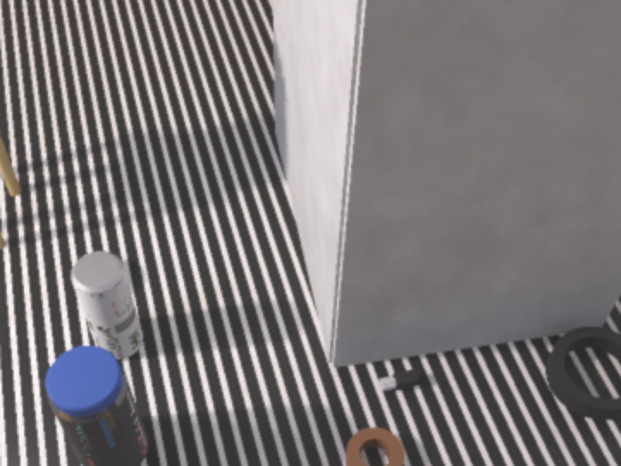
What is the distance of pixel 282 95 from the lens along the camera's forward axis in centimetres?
97.6

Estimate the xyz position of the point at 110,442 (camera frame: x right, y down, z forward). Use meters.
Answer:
(-0.184, 0.193, 0.718)

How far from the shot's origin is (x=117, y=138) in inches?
43.28

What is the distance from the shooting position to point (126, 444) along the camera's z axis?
0.739 m

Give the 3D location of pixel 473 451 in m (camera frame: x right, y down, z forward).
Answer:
(0.167, 0.223, 0.814)

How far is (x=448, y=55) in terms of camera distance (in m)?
0.572

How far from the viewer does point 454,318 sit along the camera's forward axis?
842 mm

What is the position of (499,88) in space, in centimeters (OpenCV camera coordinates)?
(13.7, -10.4, 60.5)

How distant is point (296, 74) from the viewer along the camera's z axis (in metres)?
0.841

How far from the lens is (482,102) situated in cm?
61.2

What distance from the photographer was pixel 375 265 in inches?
29.27

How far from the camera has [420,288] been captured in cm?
78.5

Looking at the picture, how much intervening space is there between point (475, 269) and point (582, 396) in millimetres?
188
